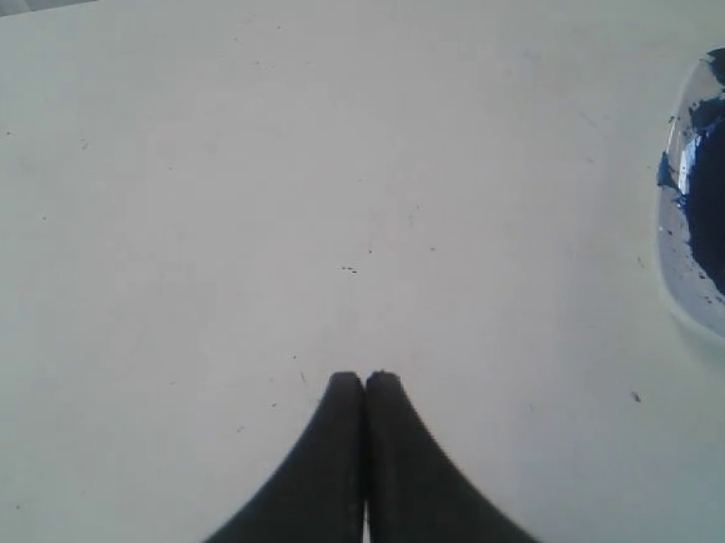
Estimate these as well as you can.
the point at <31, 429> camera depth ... 29.1 cm
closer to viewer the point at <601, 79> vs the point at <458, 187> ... The point at <458, 187>
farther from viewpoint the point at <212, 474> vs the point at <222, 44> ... The point at <222, 44>
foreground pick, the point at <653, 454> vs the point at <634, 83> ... The point at <653, 454>
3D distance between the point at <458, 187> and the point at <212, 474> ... 20.9 cm
